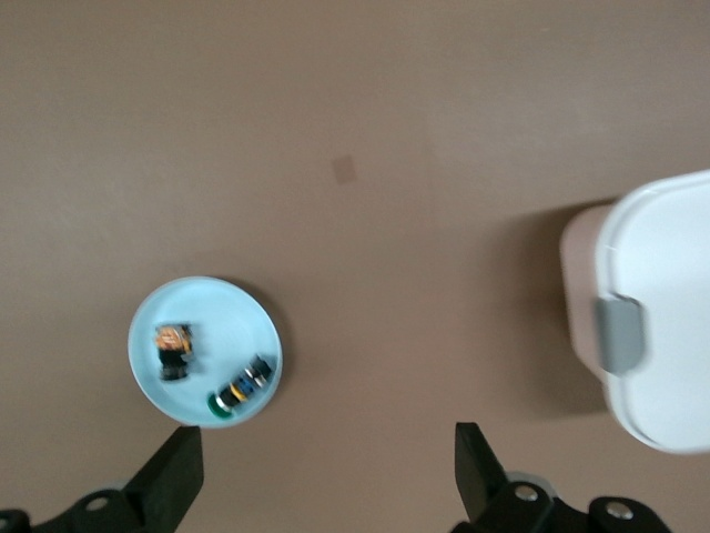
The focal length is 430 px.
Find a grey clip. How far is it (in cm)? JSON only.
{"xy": [619, 315], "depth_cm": 35.2}
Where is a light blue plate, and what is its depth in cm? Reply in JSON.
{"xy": [233, 328], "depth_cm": 52.2}
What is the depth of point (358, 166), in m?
0.492
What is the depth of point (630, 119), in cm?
47.4
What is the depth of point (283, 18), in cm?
47.1
